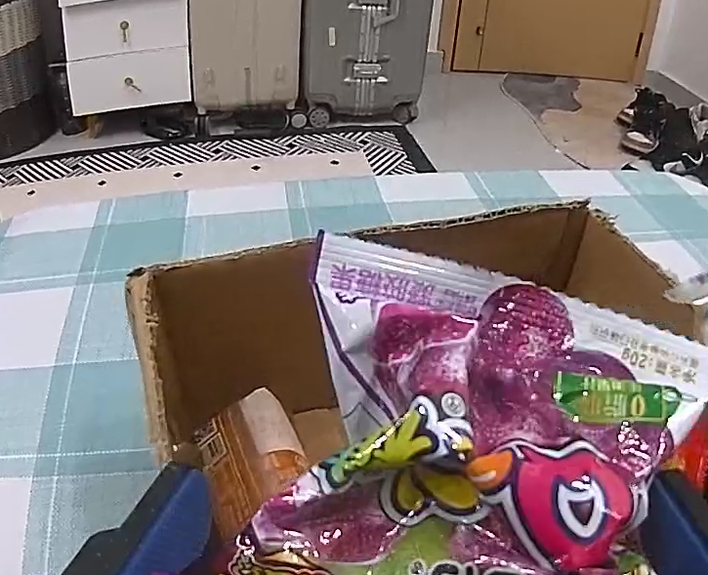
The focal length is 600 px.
far object the cardboard box seen at [208, 321] vs the spot at pixel [372, 293] = The cardboard box seen at [208, 321].
the purple gummy bag seen at [491, 468] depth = 0.1 metres.
lens-to-spot at pixel [558, 77] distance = 2.8 metres.
distance camera to the spot at pixel [72, 95] = 1.9 metres.
the spot at pixel [308, 549] distance from viewpoint = 0.1 metres.
the spot at pixel [88, 11] camera depth = 1.8 metres.
direct distance the cardboard box seen at [208, 321]–the purple gummy bag seen at [491, 468] = 0.2 metres.
